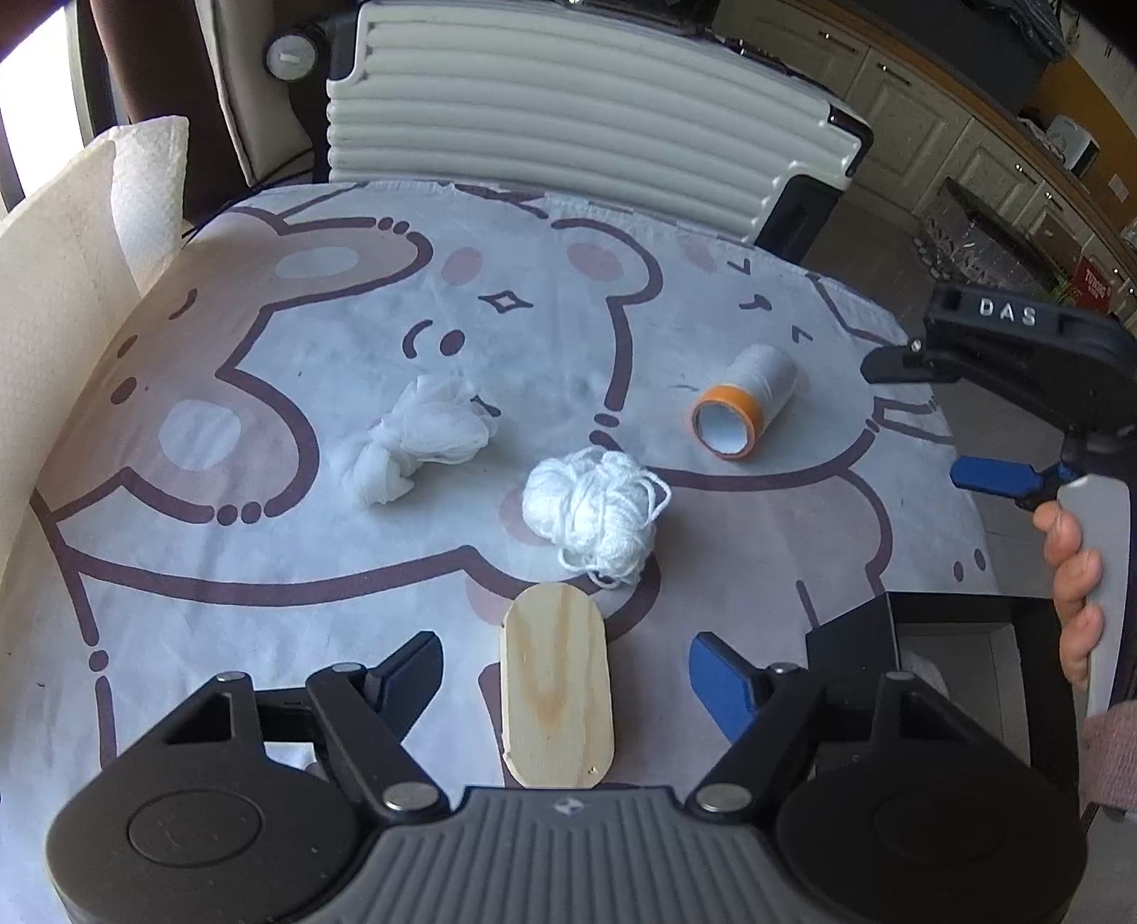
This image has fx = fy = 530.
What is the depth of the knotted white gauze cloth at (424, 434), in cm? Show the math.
Actual span ≈ 7.9 cm
Edges: (352, 500), (474, 390)
Span in the image = √((474 − 352)² + (500 − 390)²) = 164 px
Depth = focal length × actual span / span in the image = 530 × 7.9 / 164 = 25.5 cm
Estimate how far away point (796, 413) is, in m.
0.353
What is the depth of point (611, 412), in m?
0.314
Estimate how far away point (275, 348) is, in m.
0.292
